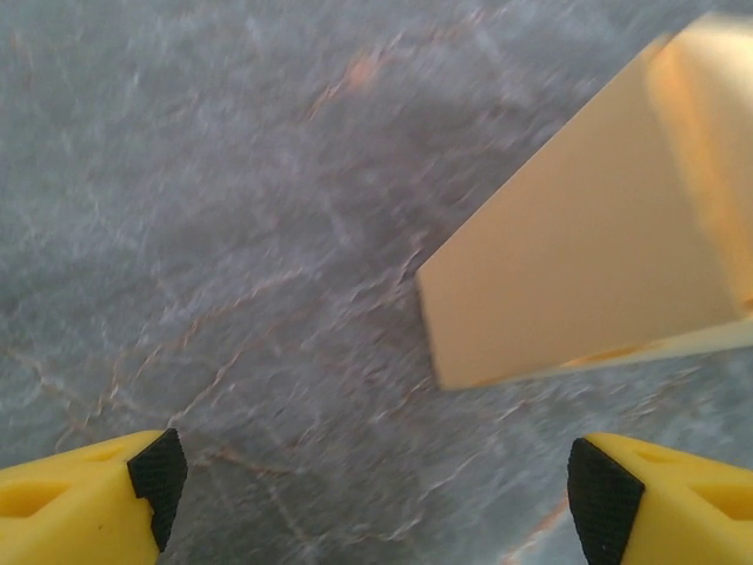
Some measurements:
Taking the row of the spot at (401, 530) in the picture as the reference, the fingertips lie above it.
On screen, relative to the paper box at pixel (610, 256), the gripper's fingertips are lower.
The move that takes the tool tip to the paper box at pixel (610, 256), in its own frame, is 4 centimetres right, 4 centimetres up and 0 centimetres back.
